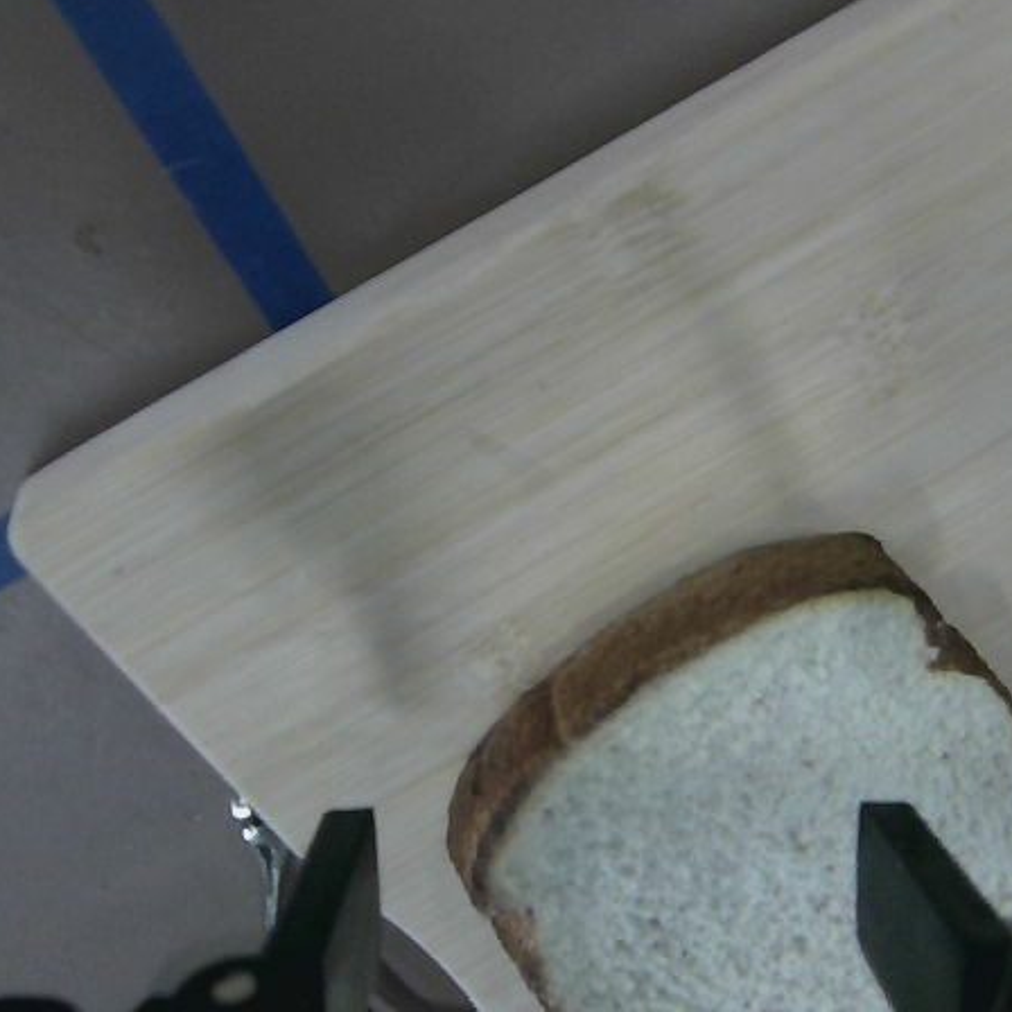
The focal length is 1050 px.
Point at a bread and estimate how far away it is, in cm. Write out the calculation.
Position in the image: (653, 814)
Edge pixels: (507, 946), (1004, 688)
Apparent size = sqrt((1004 - 507)^2 + (946 - 688)^2) = 560 px
Actual size: about 9.8 cm
Depth = focal length * actual size / apparent size = 1050 * 9.8 / 560 = 18.4 cm
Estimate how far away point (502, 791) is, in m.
0.17
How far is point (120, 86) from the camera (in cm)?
13.2
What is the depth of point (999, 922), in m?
0.12
